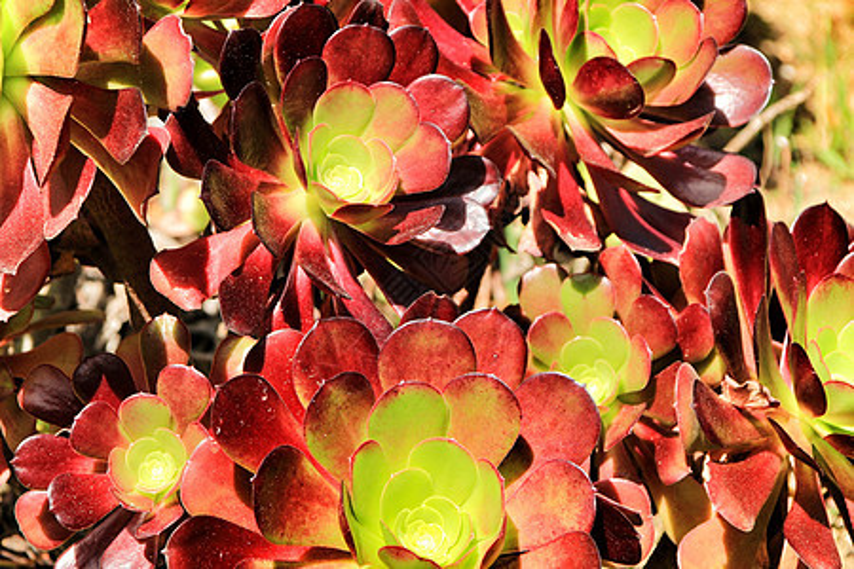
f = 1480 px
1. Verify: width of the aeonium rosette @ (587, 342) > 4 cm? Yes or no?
Yes.
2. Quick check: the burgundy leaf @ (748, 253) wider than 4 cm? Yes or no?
No.
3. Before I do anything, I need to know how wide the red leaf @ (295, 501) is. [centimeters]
3.0
